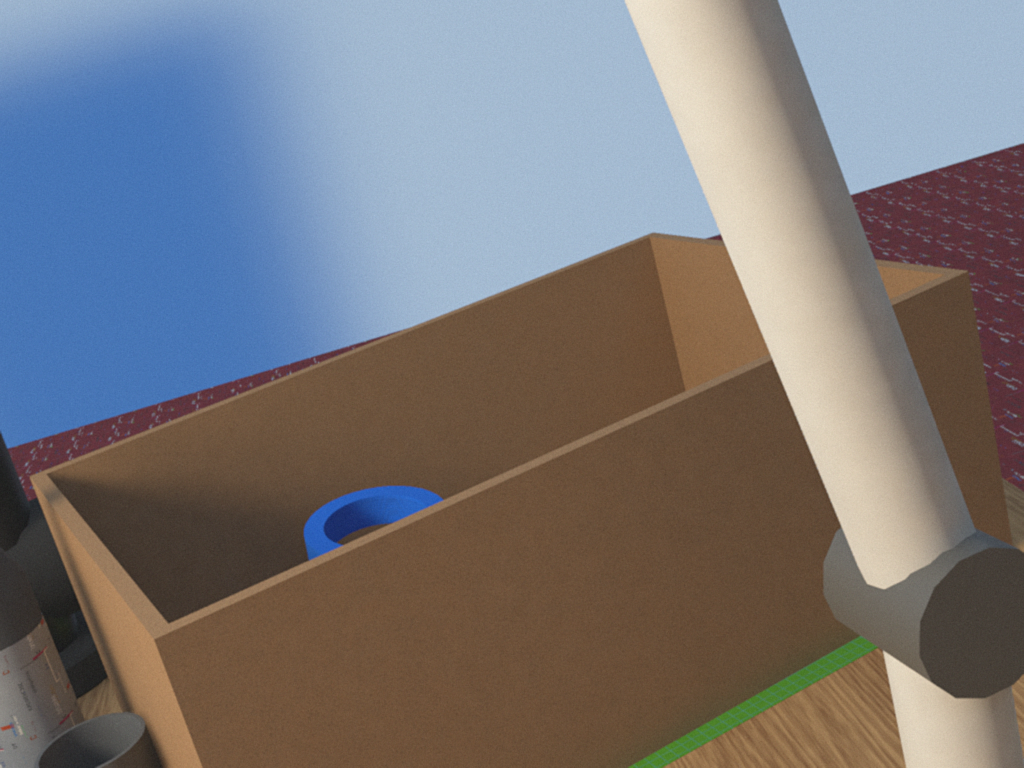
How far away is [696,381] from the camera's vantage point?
1.34 m

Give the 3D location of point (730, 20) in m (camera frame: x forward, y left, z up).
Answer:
(0.559, -0.086, 0.144)

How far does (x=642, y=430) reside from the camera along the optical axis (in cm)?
88.0

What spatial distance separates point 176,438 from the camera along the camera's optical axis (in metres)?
1.14

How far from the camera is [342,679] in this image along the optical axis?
811 millimetres

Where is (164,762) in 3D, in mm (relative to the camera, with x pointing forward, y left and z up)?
(987, 243, -264)

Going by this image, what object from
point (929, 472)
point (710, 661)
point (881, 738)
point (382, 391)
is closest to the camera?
point (929, 472)

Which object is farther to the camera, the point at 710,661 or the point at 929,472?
the point at 710,661

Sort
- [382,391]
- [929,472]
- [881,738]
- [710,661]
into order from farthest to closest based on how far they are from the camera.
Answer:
[382,391] > [710,661] > [881,738] > [929,472]

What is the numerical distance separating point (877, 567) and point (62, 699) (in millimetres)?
621

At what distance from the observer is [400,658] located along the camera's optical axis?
827mm

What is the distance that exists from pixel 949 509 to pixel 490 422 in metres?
0.66

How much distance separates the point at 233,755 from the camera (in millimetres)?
788

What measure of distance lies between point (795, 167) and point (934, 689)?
0.27 meters

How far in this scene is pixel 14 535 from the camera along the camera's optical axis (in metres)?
1.20

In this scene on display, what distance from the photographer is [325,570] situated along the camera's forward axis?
79.5 cm

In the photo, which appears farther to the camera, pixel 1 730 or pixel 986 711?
pixel 1 730

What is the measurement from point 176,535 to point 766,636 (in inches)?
19.33

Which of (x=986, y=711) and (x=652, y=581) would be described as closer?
(x=986, y=711)

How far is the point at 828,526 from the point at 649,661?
0.525 ft

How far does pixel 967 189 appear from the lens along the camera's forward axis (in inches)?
218.77

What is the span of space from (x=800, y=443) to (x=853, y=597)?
0.26 metres

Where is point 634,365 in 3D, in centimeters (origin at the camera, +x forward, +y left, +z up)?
(133.6, -11.6, 1.7)
